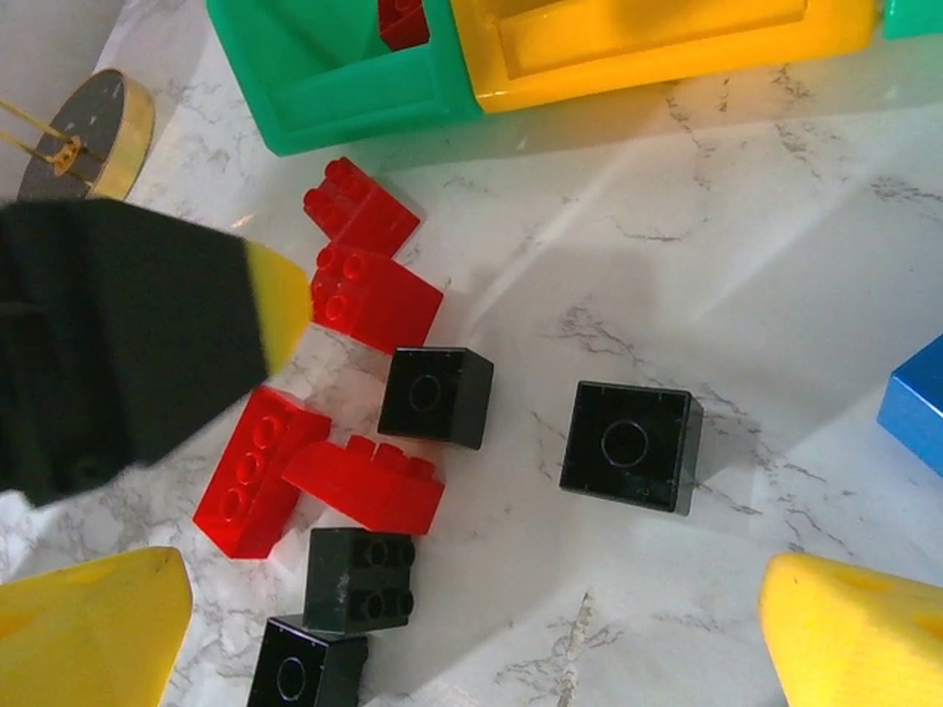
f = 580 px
With two side-by-side cameras at this spot, which would have the smaller pixel offset between views: the blue lego near (911, 408) or the red lego near (246, 504)? -> the red lego
A lid slides in horizontally and hides the red lego near (246, 504) only after hiding the blue lego near (911, 408). From which side of the image does it enter: right or left? -> right
Were the blue lego near (911, 408) and the red lego near (246, 504) swapped, would the camera then see the blue lego near (911, 408) to the right or left of the red lego near (246, 504)? -> left
If a depth cutoff kept only the closer of the red lego near (246, 504) and the blue lego near (911, 408), would the red lego near (246, 504) be cut out? -> yes
